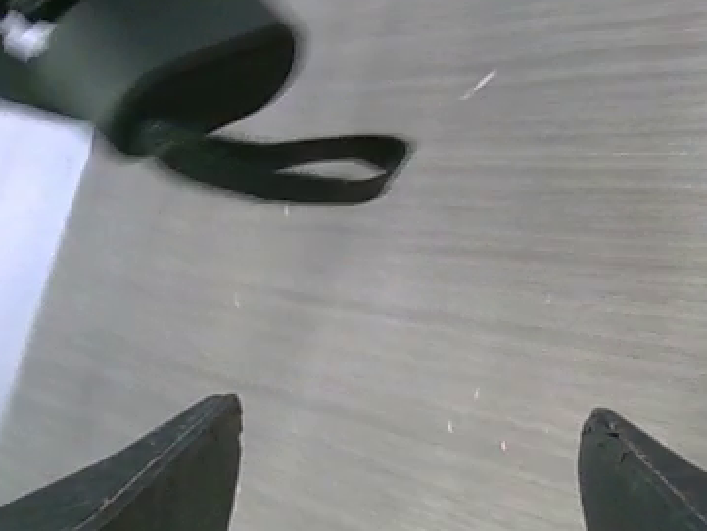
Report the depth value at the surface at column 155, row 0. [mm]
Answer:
161 millimetres
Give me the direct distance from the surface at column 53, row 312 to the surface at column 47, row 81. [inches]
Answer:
23 inches
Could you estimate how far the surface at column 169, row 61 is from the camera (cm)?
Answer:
15 centimetres
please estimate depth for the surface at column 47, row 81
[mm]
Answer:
159 millimetres
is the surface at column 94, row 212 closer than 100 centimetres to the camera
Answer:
yes
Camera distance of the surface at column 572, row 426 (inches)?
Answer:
14 inches
